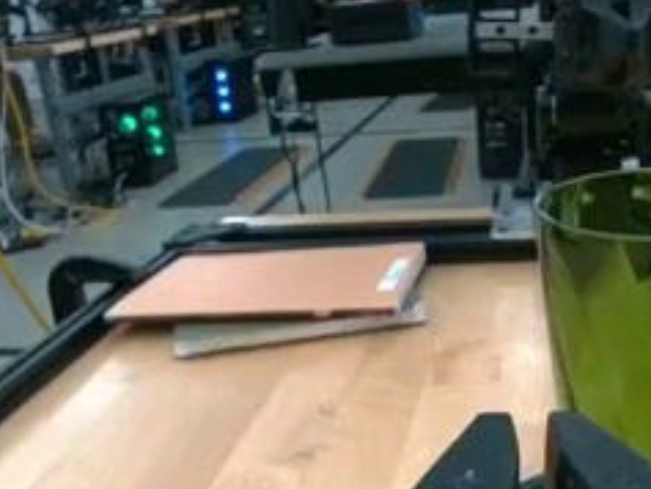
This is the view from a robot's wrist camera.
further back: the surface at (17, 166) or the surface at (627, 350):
The surface at (17, 166).
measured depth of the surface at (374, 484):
0.44 meters.
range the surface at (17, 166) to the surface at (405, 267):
4.45 meters.
